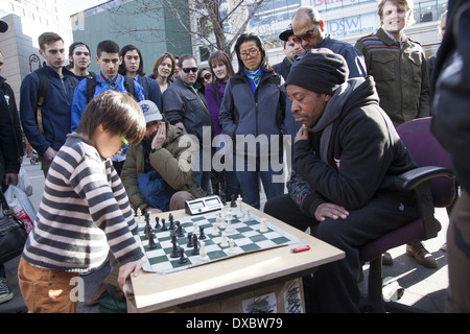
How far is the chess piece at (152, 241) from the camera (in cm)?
176.4
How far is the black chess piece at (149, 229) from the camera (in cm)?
193.3
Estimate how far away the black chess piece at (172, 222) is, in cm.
207.3
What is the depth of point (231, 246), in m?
1.615
